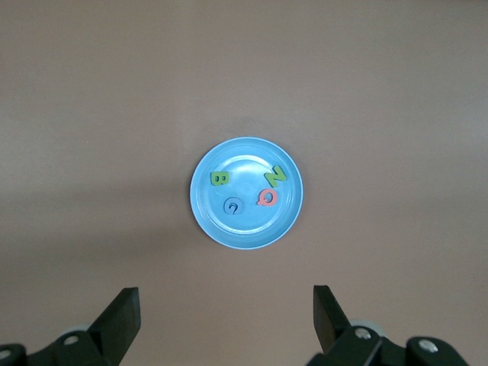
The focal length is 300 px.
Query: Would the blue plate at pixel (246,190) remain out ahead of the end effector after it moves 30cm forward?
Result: Yes.
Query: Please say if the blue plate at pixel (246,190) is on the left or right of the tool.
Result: Right.
